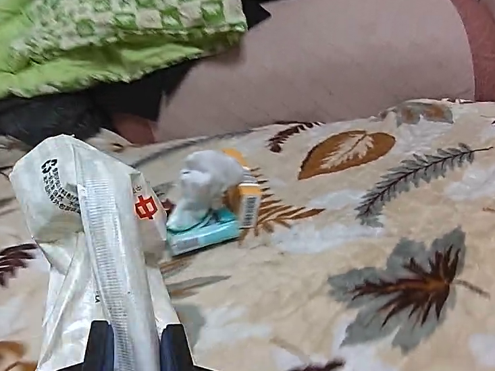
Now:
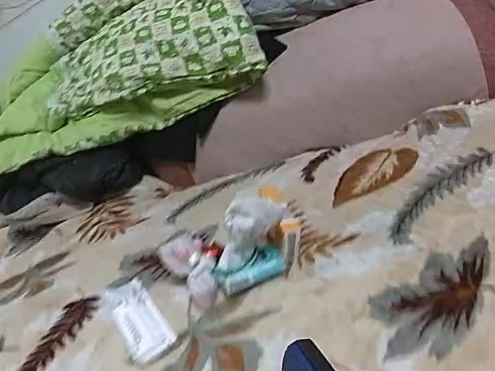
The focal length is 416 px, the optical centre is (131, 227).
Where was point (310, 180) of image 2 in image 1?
[276, 150]
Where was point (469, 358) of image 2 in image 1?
[437, 356]
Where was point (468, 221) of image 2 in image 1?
[444, 213]
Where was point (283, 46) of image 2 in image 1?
[266, 14]
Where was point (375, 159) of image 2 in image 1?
[348, 139]
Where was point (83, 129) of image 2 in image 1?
[45, 72]
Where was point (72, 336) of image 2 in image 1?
[2, 285]
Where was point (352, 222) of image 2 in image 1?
[317, 197]
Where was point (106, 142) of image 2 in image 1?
[67, 89]
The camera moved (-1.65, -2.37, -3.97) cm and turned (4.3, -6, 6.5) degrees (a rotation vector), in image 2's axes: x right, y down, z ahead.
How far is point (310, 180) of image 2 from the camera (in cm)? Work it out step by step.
Match in image 1: (276, 150)
Lens distortion: too large to triangulate
Depth by eye ~ 59.2 cm
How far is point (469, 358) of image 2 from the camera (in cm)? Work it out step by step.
Match in image 1: (437, 356)
Lens distortion: too large to triangulate
Depth by eye ~ 24.5 cm
